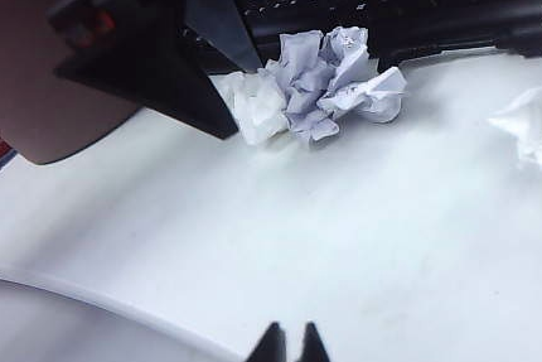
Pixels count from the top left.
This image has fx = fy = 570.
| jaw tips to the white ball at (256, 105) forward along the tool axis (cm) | 20.1 |
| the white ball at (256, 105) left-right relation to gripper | left |
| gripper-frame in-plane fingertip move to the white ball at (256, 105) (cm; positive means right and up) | [-4.3, -8.0] |
